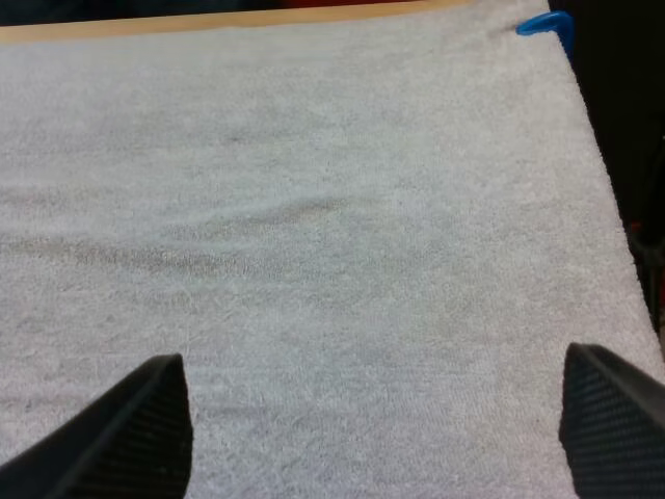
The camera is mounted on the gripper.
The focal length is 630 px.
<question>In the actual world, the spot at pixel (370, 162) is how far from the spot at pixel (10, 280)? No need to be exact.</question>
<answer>~27 centimeters.</answer>
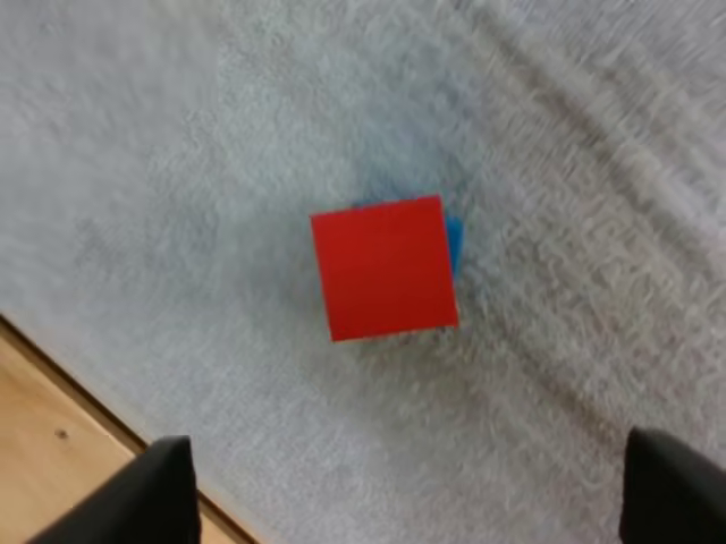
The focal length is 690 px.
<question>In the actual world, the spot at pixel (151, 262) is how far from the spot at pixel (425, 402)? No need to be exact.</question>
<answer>~13 centimeters.</answer>
